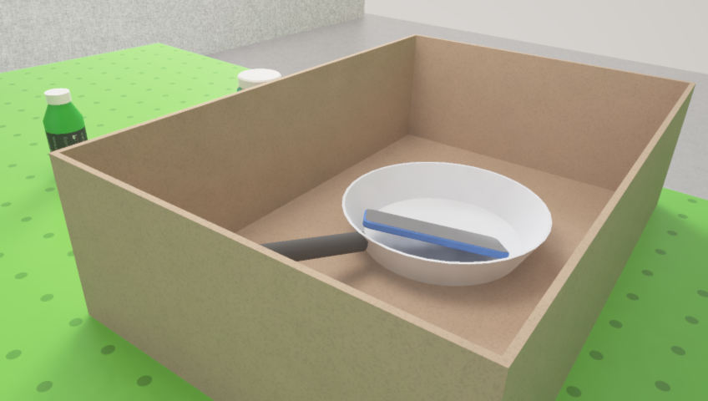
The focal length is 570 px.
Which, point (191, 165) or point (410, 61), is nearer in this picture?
point (191, 165)

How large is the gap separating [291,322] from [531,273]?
1.164 ft

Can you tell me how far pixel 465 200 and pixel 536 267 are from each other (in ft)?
0.501

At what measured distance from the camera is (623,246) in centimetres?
56.2

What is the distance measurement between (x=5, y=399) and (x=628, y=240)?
0.588 meters

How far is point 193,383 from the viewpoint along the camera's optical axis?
47.5cm

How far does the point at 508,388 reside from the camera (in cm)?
28.5

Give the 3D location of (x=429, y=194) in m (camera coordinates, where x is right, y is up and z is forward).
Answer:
(0.101, 0.008, 0.766)

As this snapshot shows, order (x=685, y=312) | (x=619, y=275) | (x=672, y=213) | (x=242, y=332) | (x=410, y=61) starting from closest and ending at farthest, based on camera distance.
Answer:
(x=242, y=332) < (x=685, y=312) < (x=619, y=275) < (x=672, y=213) < (x=410, y=61)

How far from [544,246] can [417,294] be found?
18.7 centimetres

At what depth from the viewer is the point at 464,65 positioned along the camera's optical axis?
2.850 feet

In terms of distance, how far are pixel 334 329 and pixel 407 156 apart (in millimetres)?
584

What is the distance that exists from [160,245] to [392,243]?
1.014 feet

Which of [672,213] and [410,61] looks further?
[410,61]

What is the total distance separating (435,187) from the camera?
766 millimetres

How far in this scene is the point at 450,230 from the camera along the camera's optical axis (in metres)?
0.647

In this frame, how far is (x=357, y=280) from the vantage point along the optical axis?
60.7cm

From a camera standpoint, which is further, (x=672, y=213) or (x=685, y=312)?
(x=672, y=213)

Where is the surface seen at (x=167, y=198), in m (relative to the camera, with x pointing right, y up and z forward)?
(-0.190, 0.002, 0.582)

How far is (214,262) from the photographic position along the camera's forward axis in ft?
1.264

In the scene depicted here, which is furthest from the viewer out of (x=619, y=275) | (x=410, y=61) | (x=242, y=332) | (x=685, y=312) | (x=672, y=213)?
(x=410, y=61)

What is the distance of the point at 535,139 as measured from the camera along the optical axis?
847 millimetres

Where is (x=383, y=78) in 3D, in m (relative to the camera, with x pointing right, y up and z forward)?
(0.044, 0.183, 0.855)
